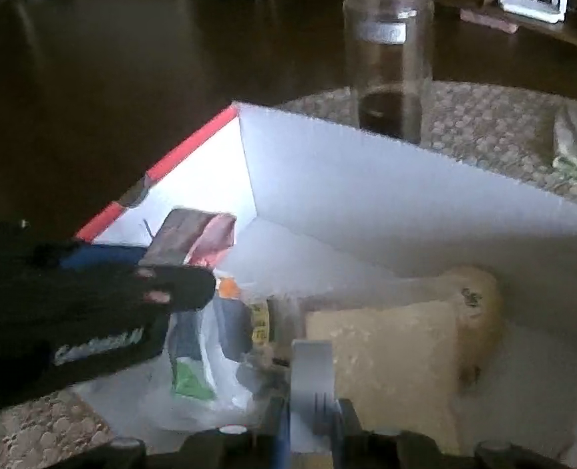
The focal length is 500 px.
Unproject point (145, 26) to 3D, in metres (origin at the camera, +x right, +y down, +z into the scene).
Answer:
(-0.745, -1.099, 2.378)

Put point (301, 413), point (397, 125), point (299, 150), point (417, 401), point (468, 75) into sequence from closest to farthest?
point (301, 413) < point (417, 401) < point (299, 150) < point (397, 125) < point (468, 75)

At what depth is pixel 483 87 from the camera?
1.738 feet

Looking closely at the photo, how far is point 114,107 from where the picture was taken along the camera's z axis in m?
1.78

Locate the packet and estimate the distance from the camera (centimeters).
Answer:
[196,234], 21.0 centimeters

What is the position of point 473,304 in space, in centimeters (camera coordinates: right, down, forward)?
(10.4, 3.8, 26.5)

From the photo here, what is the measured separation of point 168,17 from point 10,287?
264.9cm

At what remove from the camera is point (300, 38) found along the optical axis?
76.42 inches

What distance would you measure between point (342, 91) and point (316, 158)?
0.25 meters

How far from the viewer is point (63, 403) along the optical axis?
1.025 ft

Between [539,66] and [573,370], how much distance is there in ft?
5.22

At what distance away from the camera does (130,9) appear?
2681 mm

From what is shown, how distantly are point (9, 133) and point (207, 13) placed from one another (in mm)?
1132

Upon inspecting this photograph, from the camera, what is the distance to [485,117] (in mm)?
487

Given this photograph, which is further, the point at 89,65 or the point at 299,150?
the point at 89,65

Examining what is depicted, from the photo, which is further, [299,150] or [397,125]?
[397,125]

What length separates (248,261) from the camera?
37.9 centimetres

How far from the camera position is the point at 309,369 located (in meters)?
0.14
